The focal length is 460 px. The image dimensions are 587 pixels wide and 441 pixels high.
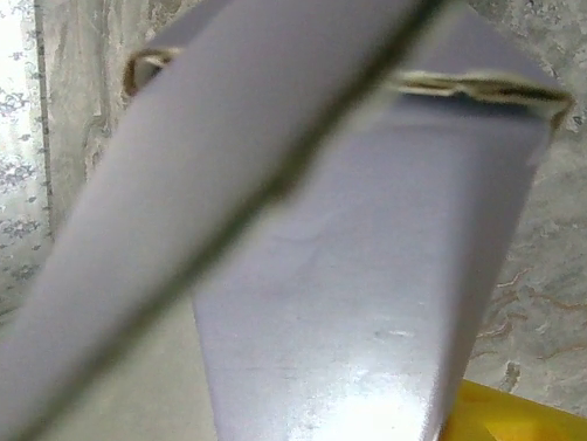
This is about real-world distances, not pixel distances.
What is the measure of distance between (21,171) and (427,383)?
69.2 centimetres

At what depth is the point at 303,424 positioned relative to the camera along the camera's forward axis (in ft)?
0.243

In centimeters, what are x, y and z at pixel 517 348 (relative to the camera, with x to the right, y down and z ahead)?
(9.7, 5.5, 19.1)

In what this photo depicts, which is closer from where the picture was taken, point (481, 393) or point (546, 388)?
point (481, 393)

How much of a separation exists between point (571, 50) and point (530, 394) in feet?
0.465

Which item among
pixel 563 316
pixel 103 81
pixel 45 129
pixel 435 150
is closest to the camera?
pixel 435 150

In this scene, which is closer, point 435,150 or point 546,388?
point 435,150

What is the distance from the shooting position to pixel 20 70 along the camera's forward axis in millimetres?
535

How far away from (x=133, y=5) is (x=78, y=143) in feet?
0.723

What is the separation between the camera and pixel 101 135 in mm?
454

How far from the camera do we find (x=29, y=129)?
0.594 metres

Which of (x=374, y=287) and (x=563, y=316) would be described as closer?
(x=374, y=287)

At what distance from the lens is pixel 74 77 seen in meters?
0.457

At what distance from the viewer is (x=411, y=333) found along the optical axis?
0.210 feet

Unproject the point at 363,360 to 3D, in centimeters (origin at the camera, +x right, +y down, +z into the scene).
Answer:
(1.0, 2.1, 6.7)

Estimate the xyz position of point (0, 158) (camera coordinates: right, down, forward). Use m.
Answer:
(-0.374, -0.079, 0.601)

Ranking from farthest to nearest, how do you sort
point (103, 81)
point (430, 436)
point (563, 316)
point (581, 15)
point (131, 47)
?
1. point (103, 81)
2. point (131, 47)
3. point (563, 316)
4. point (581, 15)
5. point (430, 436)

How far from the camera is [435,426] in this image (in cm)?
7.3

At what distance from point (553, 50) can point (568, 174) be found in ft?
0.140

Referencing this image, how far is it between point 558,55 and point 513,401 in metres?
0.123

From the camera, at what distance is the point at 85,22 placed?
40.1 centimetres

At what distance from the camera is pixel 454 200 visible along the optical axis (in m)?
0.055

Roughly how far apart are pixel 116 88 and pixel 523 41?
340 millimetres
